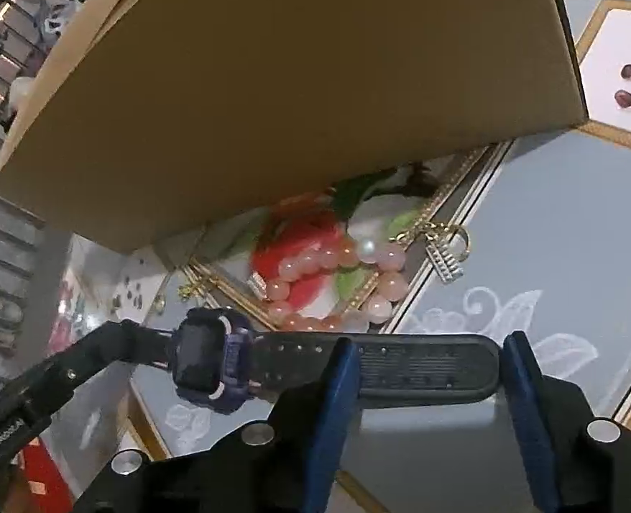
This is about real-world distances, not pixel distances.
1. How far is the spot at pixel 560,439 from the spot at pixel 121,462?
8.7 centimeters
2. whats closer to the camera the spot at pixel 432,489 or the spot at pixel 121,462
the spot at pixel 121,462
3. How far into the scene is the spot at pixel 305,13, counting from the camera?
9.8 centimeters
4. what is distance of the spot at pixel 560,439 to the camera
7.0 centimeters
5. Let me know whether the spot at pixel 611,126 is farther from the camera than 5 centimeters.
yes
